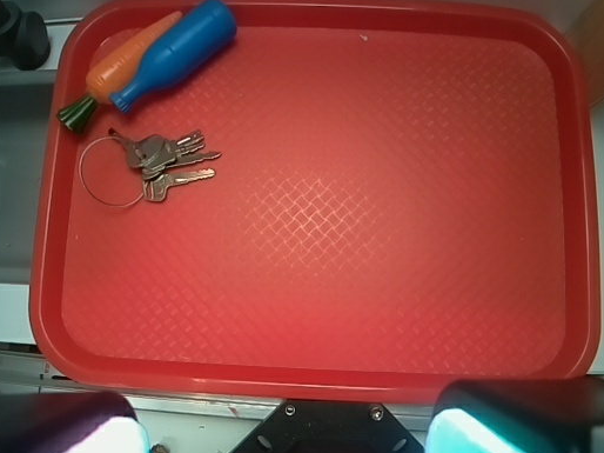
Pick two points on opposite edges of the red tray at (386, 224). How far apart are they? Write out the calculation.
True span ~ 42.1 cm
Edge pixels: (42, 187), (595, 207)
Span in pixels = sqrt((595 - 42)**2 + (207 - 187)**2) = 553 px
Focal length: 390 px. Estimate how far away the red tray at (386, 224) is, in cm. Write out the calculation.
Depth = focal length * true span / span in pixels = 390 * 42.1 / 553 = 29.7 cm
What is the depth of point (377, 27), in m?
0.302
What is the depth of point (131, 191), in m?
0.299
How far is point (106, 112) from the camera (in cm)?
30.6
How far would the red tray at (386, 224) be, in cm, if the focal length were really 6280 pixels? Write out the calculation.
Depth = focal length * true span / span in pixels = 6280 * 42.1 / 553 = 478.1 cm
